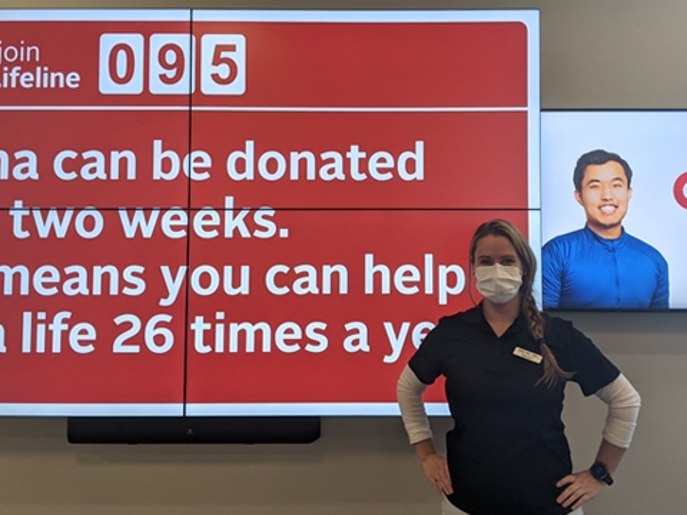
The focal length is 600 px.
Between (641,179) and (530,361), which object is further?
(641,179)

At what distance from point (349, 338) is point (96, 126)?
119 cm

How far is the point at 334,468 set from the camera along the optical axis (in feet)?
7.26

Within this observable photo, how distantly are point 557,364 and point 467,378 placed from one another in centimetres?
23

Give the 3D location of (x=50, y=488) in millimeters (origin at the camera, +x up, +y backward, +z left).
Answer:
(-849, -2282, 1070)

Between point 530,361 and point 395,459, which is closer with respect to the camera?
point 530,361

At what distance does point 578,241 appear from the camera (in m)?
2.14

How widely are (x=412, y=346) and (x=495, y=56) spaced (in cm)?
109

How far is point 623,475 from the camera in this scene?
2139 mm

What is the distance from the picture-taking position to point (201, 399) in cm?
213

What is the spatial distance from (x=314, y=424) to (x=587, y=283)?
112 centimetres

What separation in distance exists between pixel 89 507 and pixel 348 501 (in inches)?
37.5

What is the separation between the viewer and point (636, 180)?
6.99ft

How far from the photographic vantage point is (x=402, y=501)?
7.20ft

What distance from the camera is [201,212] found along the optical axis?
2.17 meters

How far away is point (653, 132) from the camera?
7.01 ft

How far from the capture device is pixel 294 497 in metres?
2.22

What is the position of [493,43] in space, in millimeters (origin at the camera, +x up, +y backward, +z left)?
(778, -2129, -544)

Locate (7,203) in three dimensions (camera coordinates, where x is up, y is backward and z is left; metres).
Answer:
(0.19, -2.23, 1.19)

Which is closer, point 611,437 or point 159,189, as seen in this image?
point 611,437

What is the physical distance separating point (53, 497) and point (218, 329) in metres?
0.89
